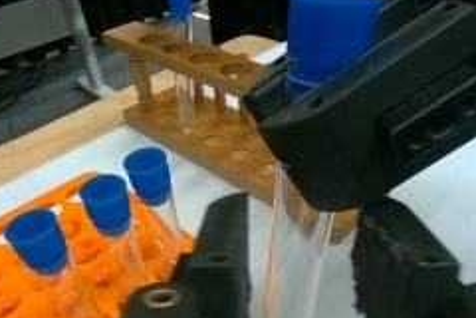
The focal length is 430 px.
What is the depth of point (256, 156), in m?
0.34
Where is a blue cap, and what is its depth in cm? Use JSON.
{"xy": [34, 235], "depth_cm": 13.8}
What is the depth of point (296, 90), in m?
0.09
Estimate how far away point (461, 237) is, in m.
0.28
